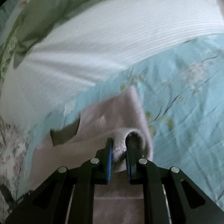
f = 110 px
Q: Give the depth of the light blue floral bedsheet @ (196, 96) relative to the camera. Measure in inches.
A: 5.6
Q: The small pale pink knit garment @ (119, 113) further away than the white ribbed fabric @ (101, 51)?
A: No.
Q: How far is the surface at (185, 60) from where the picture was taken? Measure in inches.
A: 7.9
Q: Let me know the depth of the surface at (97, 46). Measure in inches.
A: 11.0
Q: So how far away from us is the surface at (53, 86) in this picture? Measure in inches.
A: 13.8
